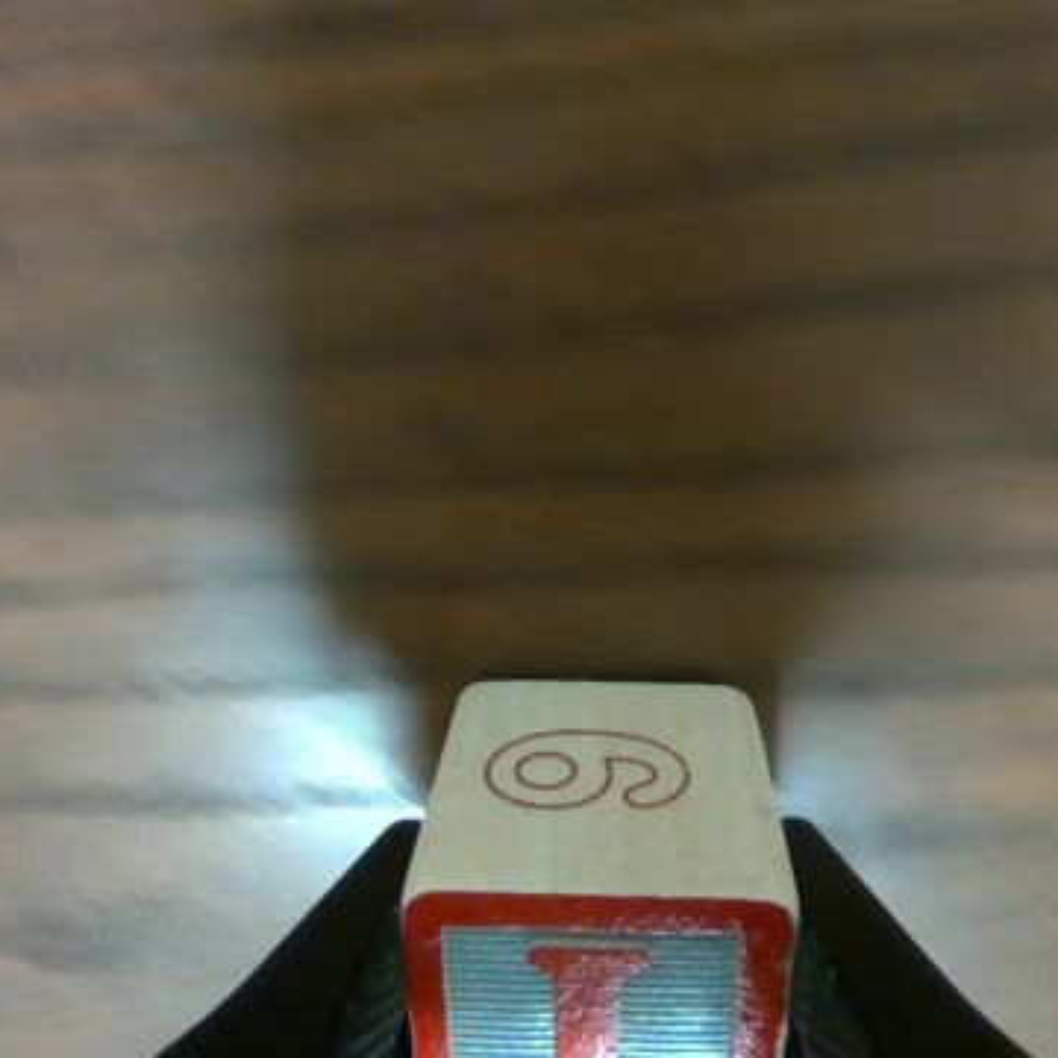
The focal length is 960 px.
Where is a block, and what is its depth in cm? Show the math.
Location: (598, 880)
Opposite edges: (409, 869), (789, 869)
Apparent size = 789 - 409 = 380 px
Real size ~ 2.9 cm
Depth = focal length * real size / apparent size = 960 * 2.9 / 380 = 7.3 cm
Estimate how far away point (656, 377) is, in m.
0.09
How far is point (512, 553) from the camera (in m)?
0.09
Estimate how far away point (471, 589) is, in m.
0.10
